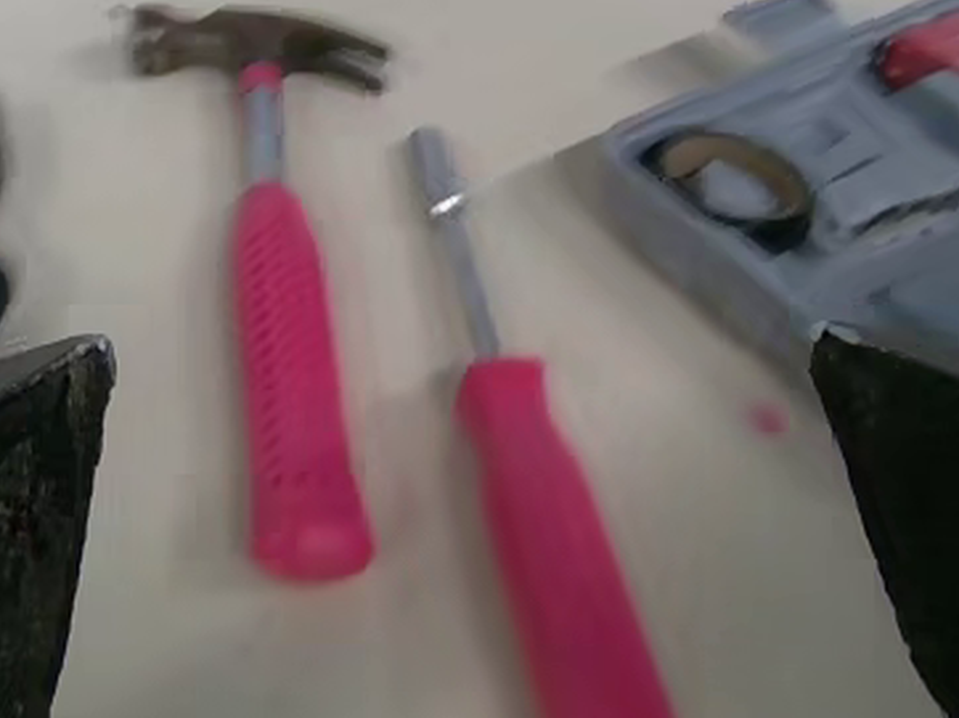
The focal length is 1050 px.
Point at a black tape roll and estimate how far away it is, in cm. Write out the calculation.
Position in the image: (687, 154)
Edges: (659, 141), (809, 220)
Size in pixels = sqrt((809 - 659)**2 + (220 - 141)**2) = 170 px
Physical size ~ 4.3 cm
Depth = focal length * physical size / size in pixels = 1050 * 4.3 / 170 = 26.6 cm
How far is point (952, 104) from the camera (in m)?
0.312
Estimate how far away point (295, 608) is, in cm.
18.1
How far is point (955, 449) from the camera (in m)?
0.080
